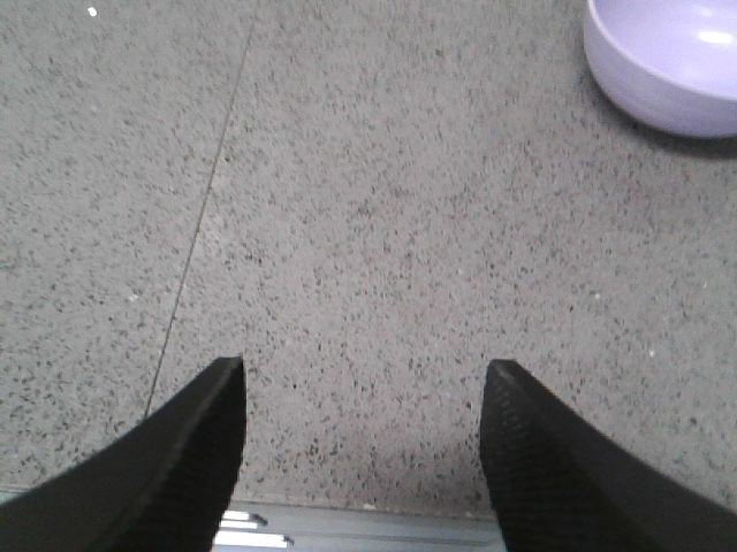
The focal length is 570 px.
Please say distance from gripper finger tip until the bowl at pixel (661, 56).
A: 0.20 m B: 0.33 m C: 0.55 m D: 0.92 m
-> B
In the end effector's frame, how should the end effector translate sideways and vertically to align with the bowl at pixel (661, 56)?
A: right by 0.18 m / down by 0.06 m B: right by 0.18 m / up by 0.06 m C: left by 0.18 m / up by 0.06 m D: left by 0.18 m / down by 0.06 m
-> B
